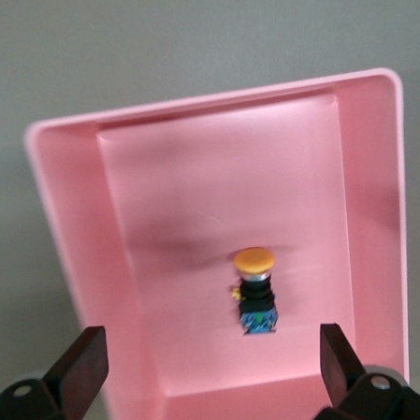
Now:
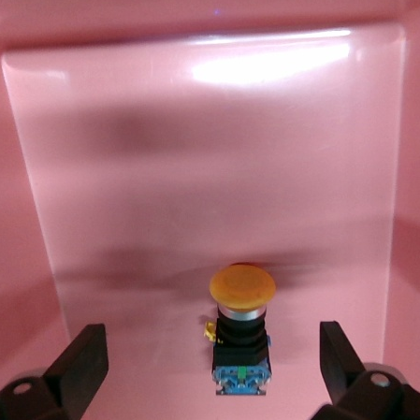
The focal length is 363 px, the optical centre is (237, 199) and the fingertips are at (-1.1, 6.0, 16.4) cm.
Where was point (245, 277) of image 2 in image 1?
[256, 254]
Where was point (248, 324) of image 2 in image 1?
[261, 283]
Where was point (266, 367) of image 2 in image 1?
[274, 312]
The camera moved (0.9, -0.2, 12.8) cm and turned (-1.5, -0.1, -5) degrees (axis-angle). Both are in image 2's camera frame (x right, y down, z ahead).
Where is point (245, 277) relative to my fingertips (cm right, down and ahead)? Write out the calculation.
In image 1: (256, 254)
Lens distortion: small
Without the rotation = (256, 254) rotated by (1.5, 0.1, 5) degrees = (252, 246)
Disparity in y = 246 - 277 = -31 px
Pixels from centre = 246 - 199 = 47 px
Depth = (focal length * move down - pixels from centre * move ahead) / disparity = (363 * (-0.2) - 47 * 12.8) / (-31) = (-72.6 - 601.6) / (-31) = -674.2 / (-31) = 21.7 cm
Right of the camera = (x - centre x) * depth / focal length = (245 - 237) * 21.7 / 363 = 0.5 cm
Down from the camera = (y - centre y) * depth / focal length = (277 - 199) * 21.7 / 363 = 4.7 cm
Offset = (right, down, depth) - fingertips = (0.5, 4.7, 21.7) - (-1.1, 6.0, 16.4) = (1.6, -1.3, 5.3) cm
Between the fingers? no
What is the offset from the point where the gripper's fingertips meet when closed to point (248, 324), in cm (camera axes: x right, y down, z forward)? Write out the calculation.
In image 1: (261, 283)
Lens distortion: small
Without the rotation = (261, 283) rotated by (1.5, 0.1, 5) degrees = (255, 275)
Disparity in y = 275 - 324 = -49 px
Pixels from centre = 275 - 199 = 76 px
Depth = (focal length * move down - pixels from centre * move ahead) / disparity = (363 * (-0.2) - 76 * 12.8) / (-49) = (-72.6 - 972.8) / (-49) = -1045.4 / (-49) = 21.3 cm
Right of the camera = (x - centre x) * depth / focal length = (248 - 237) * 21.3 / 363 = 0.6 cm
Down from the camera = (y - centre y) * depth / focal length = (324 - 199) * 21.3 / 363 = 7.3 cm
Offset = (right, down, depth) - fingertips = (0.6, 7.3, 21.3) - (-1.1, 6.0, 16.4) = (1.7, 1.3, 4.9) cm
Between the fingers? no
